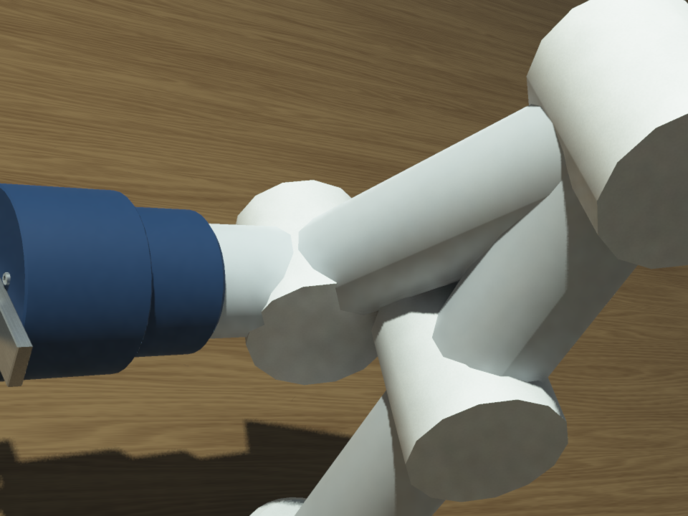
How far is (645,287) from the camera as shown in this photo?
1.041 m

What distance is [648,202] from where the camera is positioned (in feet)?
1.077

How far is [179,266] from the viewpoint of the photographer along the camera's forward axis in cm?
41.5

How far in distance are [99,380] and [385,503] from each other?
233mm

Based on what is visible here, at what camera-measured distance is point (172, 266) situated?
1.355ft

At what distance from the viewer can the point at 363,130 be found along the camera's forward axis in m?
1.013

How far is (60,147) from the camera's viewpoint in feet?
2.498

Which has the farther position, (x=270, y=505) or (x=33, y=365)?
(x=270, y=505)

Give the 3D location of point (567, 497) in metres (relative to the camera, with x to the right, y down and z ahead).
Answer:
(0.170, 0.182, 0.728)

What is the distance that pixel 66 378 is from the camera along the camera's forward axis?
1.956 ft

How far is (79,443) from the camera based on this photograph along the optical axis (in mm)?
565

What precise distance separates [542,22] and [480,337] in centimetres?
127.3

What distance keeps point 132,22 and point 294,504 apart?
581 millimetres

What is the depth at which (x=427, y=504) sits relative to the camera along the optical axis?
457 millimetres

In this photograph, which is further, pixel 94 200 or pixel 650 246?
pixel 94 200

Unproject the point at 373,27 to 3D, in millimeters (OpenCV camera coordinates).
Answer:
(37, -296, 1230)

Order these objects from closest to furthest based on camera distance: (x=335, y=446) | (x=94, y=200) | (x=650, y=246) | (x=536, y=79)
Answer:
(x=650, y=246), (x=536, y=79), (x=94, y=200), (x=335, y=446)

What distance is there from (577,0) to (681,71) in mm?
1534

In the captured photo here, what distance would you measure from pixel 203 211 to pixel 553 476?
34.9 cm

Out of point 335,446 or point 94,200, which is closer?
point 94,200

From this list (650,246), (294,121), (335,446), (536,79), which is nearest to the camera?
(650,246)

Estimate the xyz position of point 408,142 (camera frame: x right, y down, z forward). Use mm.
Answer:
(70, -126, 1040)

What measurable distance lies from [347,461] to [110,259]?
0.527 feet
